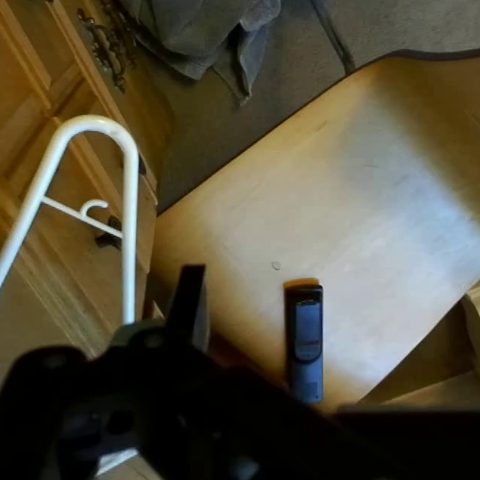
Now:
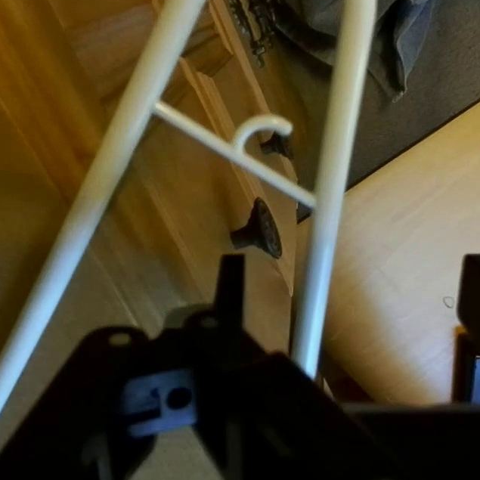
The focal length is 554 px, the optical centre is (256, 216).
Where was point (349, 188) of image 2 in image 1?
[194, 188]
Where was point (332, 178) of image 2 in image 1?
[128, 224]
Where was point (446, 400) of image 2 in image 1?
[281, 337]
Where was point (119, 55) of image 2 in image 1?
[15, 142]
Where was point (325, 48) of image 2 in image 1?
[181, 62]
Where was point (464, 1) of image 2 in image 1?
[294, 22]
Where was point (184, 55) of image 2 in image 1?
[58, 114]
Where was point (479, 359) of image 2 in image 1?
[299, 305]
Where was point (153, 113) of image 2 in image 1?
[41, 201]
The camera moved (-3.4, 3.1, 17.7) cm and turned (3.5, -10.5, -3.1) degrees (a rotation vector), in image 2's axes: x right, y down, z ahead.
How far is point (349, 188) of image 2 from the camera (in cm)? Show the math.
Match in image 1: (194, 188)
Lens distortion: small
Corrected for the turn = (194, 188) rotated by (-3.5, 10.5, 3.1) degrees = (297, 221)
Disparity in x = 297 - 349 = -52 px
Pixels from centre = 297 - 256 = 41 px
Depth = (focal length * move right - pixels from centre * move ahead) / disparity = (554 * (-3.4) - 41 * 17.7) / (-52) = (-1883.6 - 725.7) / (-52) = -2609.3 / (-52) = 50.2 cm
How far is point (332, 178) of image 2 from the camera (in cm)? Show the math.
Match in image 1: (128, 224)
Lens distortion: small
Corrected for the turn = (128, 224) rotated by (-3.5, 10.5, 3.1) degrees = (230, 253)
Disparity in x = 230 - 332 = -102 px
Pixels from centre = 230 - 256 = -26 px
Depth = (focal length * move right - pixels from centre * move ahead) / disparity = (554 * (-3.4) - (-26) * 17.7) / (-102) = (-1883.6 - (-460.2)) / (-102) = -1423.4 / (-102) = 14.0 cm
